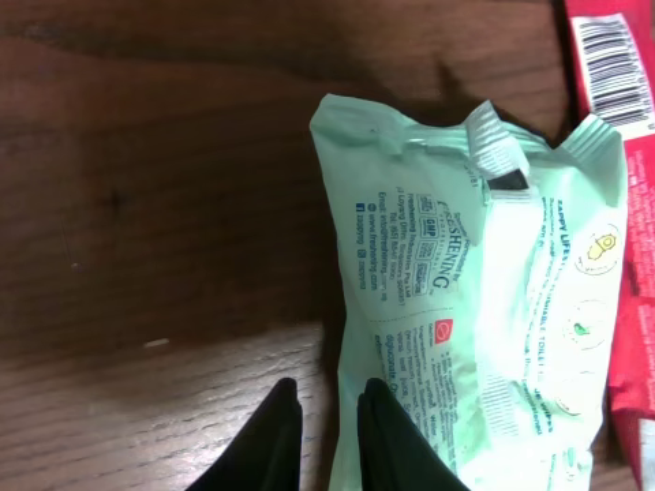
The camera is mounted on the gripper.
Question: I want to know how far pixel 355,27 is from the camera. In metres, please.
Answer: 0.107 m

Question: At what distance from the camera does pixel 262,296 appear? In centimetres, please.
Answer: 11.2 cm

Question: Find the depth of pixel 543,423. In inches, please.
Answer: 4.0 in

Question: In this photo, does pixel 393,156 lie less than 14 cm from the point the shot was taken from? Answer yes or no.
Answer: yes

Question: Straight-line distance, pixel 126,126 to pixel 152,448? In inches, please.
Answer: 3.1 in

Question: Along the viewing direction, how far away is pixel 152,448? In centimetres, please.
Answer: 11.1 cm

